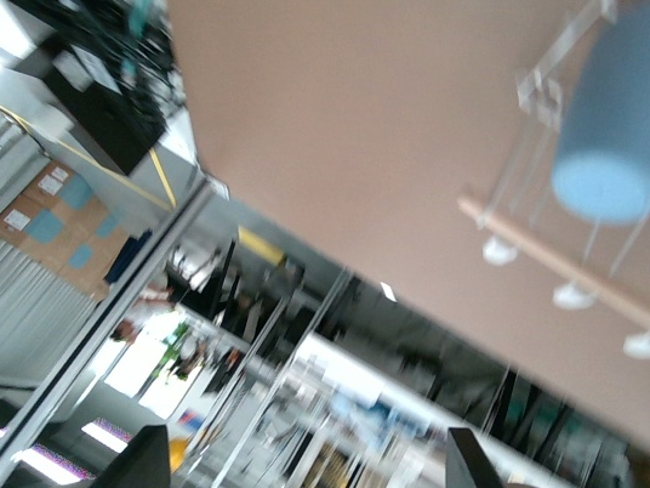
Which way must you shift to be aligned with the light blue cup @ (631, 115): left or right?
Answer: The answer is right.
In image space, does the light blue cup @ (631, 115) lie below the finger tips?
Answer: No.
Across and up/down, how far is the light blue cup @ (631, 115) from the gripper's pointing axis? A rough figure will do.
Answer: Move 15 cm right and 13 cm up.
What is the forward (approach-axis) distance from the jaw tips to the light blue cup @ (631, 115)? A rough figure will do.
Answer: Approx. 7 cm.
